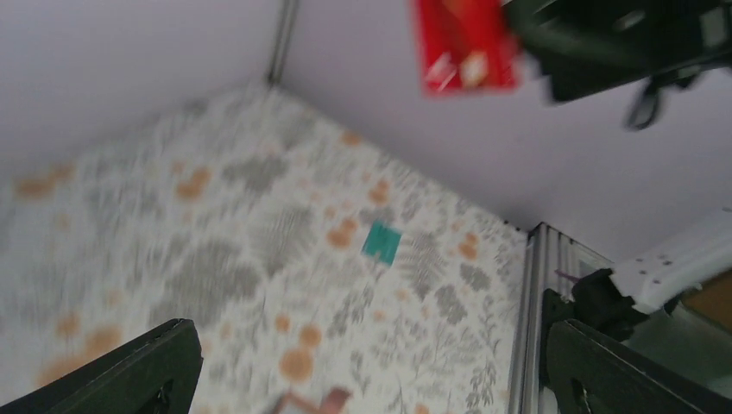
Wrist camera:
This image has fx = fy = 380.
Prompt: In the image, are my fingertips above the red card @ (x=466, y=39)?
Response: no

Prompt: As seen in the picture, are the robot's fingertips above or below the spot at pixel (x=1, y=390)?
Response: above

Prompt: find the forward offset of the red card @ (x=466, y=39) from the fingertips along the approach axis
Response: 10.1cm

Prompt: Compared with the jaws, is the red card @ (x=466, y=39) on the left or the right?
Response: right

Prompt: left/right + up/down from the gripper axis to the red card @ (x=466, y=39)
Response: right by 3.9cm, then up by 6.9cm

